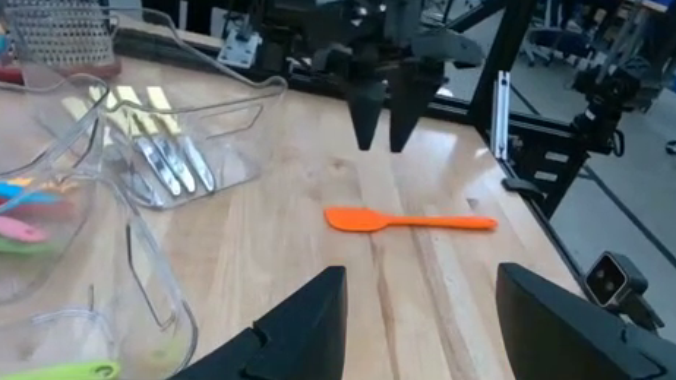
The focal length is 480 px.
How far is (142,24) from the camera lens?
30.81 inches

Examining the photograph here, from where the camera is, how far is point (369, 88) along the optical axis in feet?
1.479

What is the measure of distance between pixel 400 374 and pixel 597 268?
0.253 m

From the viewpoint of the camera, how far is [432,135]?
725mm

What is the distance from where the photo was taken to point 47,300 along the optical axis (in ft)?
1.112

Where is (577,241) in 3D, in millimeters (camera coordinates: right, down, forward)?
(1087, 236, 2064)

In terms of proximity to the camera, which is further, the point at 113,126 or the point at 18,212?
the point at 113,126

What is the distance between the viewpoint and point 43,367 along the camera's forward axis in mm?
298

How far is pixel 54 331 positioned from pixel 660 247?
2.554m

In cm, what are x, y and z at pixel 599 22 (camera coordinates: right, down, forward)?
(233.8, -150.1, 406.4)

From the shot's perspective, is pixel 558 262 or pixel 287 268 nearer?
pixel 287 268

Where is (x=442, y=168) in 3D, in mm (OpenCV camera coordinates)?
(143, -29, 636)

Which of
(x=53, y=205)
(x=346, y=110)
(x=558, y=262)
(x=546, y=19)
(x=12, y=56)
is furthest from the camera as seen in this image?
(x=546, y=19)

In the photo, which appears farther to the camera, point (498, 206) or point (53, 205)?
point (498, 206)

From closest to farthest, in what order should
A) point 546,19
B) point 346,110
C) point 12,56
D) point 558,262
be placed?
point 558,262 < point 12,56 < point 346,110 < point 546,19

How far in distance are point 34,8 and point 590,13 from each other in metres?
4.605

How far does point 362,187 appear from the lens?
0.552 m

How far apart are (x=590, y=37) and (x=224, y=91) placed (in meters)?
4.433

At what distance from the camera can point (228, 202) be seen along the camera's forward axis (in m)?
0.475

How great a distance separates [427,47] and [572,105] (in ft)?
11.729

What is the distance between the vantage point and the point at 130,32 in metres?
0.744

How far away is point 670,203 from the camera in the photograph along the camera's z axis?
2.627 m

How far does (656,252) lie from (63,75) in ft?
8.026
